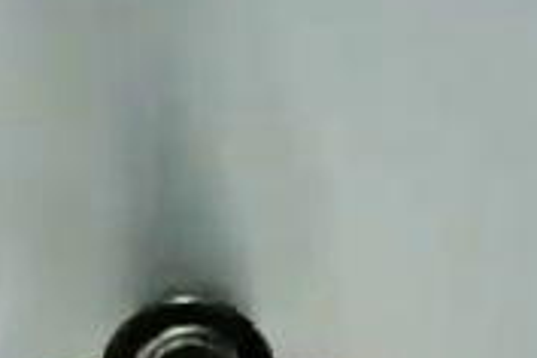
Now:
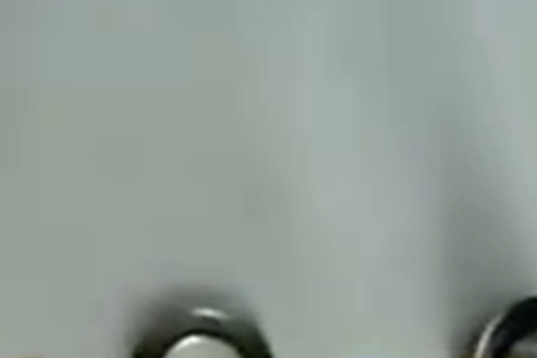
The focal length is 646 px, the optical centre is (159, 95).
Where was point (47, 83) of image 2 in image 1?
out of view
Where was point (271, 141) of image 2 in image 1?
[17, 121]
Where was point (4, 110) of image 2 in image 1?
out of view
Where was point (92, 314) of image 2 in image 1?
out of view
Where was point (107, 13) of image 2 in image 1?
out of view
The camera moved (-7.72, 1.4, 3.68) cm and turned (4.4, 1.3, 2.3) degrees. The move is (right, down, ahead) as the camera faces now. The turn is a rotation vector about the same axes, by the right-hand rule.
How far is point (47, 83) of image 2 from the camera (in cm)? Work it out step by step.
In image 1: out of view, so can't triangulate
Depth: about 17.1 cm
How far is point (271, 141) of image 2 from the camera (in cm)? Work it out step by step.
In image 1: (17, 121)
Lens distortion: small
Without the rotation = (17, 121) rotated by (-4.4, -1.3, -2.3) degrees = (3, 177)
Parallax in x = 3 - 271 = -268 px
Pixels from centre = 3 - 159 = -156 px
Depth = (focal length * move right - pixels from centre * move ahead) / parallax = (646 * (-7.72) - (-156) * 3.68) / (-268) = (-4987.12 - (-574.08)) / (-268) = -4413.04 / (-268) = 16.5 cm
